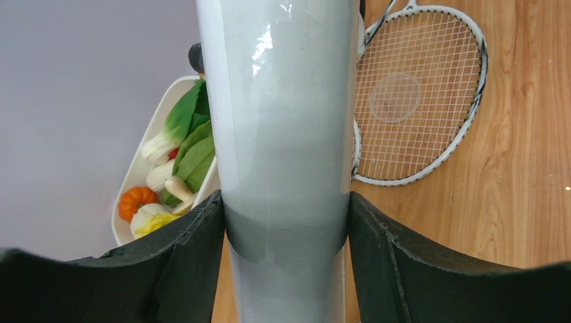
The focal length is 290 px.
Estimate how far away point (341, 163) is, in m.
0.115
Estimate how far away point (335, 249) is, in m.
0.127
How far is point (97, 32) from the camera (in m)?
0.582
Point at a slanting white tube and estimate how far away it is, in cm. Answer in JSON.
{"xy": [280, 43], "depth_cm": 9.3}
